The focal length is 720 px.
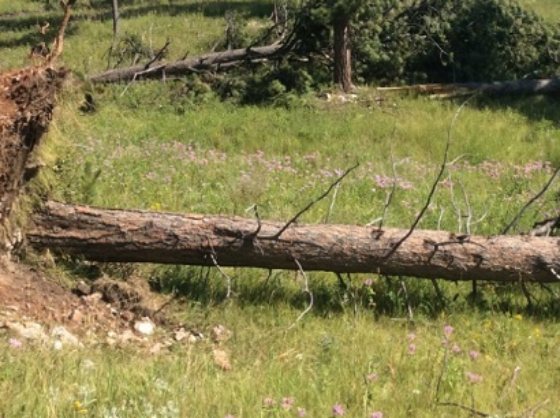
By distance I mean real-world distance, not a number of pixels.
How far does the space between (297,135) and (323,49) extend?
154 inches

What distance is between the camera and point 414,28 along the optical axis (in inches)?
656

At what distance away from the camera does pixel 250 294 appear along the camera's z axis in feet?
20.9

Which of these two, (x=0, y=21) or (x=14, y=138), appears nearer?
(x=14, y=138)

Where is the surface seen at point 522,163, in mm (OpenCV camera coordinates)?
(4022, -748, 11651)

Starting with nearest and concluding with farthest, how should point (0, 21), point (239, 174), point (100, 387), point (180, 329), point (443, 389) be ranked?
point (100, 387)
point (443, 389)
point (180, 329)
point (239, 174)
point (0, 21)

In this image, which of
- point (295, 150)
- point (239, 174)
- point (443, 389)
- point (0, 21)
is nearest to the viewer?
point (443, 389)

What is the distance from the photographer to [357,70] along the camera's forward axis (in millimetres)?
16343

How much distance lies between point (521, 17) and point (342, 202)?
9617 millimetres

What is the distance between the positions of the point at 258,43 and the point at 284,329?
39.7 ft

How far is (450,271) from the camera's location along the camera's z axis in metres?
6.10

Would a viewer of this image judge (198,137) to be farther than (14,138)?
Yes

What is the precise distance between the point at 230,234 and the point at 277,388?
198 cm

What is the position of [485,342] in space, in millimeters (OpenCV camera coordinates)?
(1570, 1003, 5535)

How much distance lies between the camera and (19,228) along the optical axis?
5.92 m

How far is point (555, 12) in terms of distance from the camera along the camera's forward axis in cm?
2597

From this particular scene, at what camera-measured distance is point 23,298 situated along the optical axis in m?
5.52

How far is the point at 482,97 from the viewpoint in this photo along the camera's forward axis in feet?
49.7

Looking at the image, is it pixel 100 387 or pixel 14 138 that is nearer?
pixel 100 387

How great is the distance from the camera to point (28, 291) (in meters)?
5.60

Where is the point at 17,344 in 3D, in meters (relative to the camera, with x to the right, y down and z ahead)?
(-1.48, 0.75, 4.45)

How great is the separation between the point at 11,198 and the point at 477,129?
31.0ft

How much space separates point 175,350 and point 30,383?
4.78 feet
